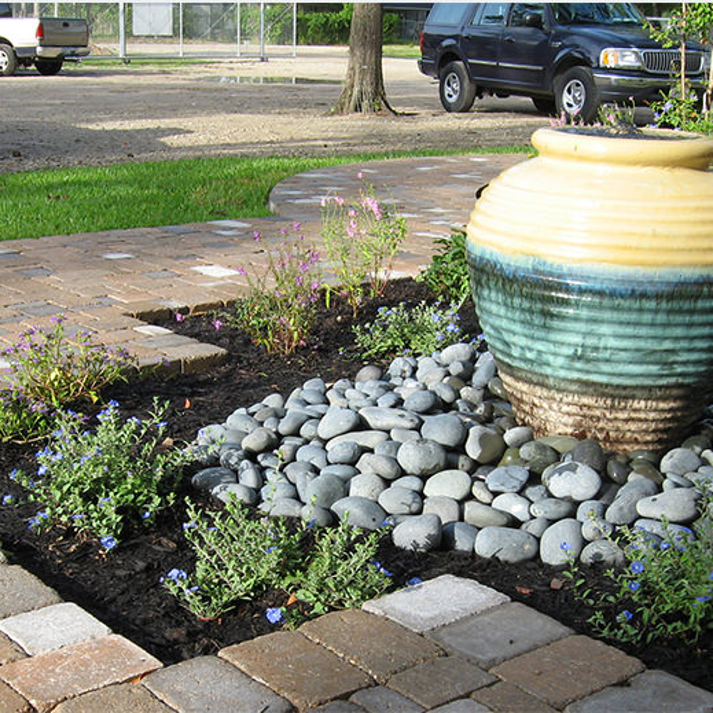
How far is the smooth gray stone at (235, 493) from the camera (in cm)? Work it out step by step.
Endpoints: (211, 491), (258, 496)
Physical size: about 15.3 cm
Size in pixels = sqrt((258 - 211)^2 + (496 - 491)^2) = 47 px
Focal length: about 1090 px
Distance from the camera = focal length * physical size / size in pixels = 1090 * 15.3 / 47 = 354.8 cm
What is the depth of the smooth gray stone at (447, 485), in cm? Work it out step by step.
Endpoints: (425, 481), (472, 487)
Physical size: about 15.3 cm
Size in pixels = sqrt((472 - 425)^2 + (487 - 481)^2) = 47 px
Distance from the camera = focal length * physical size / size in pixels = 1090 * 15.3 / 47 = 354.8 cm
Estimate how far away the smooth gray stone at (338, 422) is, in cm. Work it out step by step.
Endpoints: (316, 432), (360, 416)
Physical size: about 17.0 cm
Size in pixels = sqrt((360 - 316)^2 + (432 - 416)^2) = 47 px
Distance from the camera = focal length * physical size / size in pixels = 1090 * 17.0 / 47 = 394.3 cm
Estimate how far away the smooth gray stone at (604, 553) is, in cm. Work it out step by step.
Endpoints: (580, 555), (624, 554)
Physical size: about 12.9 cm
Size in pixels = sqrt((624 - 580)^2 + (555 - 554)^2) = 44 px
Distance from the camera = focal length * physical size / size in pixels = 1090 * 12.9 / 44 = 319.6 cm
